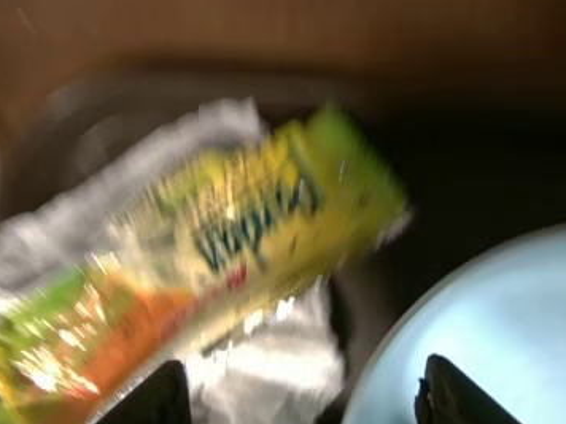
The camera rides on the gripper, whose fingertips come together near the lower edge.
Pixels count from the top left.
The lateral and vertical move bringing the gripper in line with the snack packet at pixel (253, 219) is 1.2 centimetres to the left and 0.9 centimetres up.
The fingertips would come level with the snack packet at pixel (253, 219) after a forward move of 6.2 centimetres.
